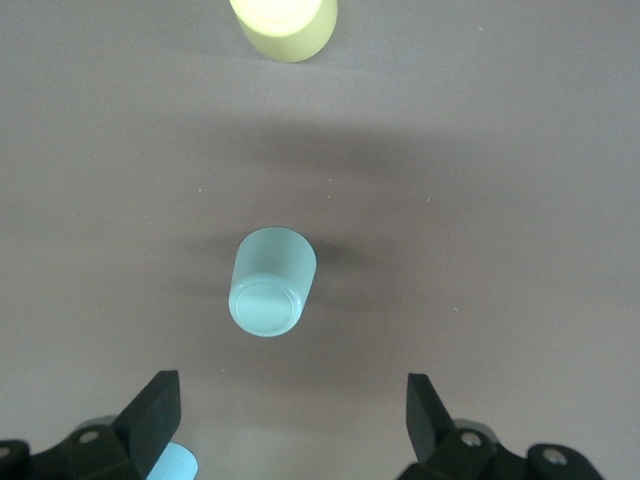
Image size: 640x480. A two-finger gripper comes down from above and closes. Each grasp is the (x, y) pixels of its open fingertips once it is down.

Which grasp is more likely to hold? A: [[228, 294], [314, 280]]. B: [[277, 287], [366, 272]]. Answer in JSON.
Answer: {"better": "A", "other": "finger_hits_object"}

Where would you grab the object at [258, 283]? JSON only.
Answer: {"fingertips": [[222, 270], [316, 297]]}

